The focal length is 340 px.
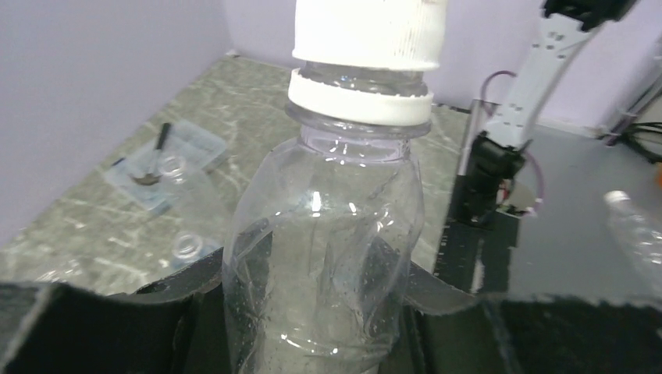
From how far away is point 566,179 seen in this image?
2.242 ft

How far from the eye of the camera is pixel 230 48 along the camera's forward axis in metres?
1.008

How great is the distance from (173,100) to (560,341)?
37.05 inches

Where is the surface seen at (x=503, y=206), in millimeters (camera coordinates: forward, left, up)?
(638, -329, -34)

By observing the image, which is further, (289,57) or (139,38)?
(289,57)

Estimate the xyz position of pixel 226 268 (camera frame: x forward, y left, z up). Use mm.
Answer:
(90, 28, -21)

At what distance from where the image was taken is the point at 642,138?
760 mm

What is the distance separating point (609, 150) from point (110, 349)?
95.5 cm

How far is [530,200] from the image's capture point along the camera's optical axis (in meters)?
0.646

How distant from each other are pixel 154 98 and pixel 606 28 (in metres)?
0.971

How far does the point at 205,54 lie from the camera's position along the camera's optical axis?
3.019 feet

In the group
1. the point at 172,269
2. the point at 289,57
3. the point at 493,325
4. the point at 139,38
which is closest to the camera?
the point at 493,325

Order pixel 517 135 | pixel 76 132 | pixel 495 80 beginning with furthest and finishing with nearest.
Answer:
pixel 495 80 > pixel 76 132 > pixel 517 135

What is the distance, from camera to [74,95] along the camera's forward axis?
2.057ft

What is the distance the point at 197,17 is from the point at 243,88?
20.9 centimetres

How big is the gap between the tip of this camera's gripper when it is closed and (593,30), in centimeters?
43.3

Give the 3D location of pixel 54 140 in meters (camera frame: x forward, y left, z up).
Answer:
(0.616, 0.511, 0.090)

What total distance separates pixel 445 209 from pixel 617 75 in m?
0.471

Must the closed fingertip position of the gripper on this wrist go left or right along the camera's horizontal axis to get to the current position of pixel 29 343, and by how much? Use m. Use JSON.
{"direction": "left", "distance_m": 0.024}

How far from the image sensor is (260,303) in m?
0.082

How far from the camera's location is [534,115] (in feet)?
1.592

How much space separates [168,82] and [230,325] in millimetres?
879

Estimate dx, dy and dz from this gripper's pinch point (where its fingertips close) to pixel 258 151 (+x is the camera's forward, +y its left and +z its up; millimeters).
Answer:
(582, 149, 99)

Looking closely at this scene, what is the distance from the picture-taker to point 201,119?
797mm

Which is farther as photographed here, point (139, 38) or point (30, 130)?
point (139, 38)

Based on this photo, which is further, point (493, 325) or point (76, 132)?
point (76, 132)

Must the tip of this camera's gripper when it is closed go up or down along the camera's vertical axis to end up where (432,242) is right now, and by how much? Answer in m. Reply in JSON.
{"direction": "down", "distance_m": 0.077}
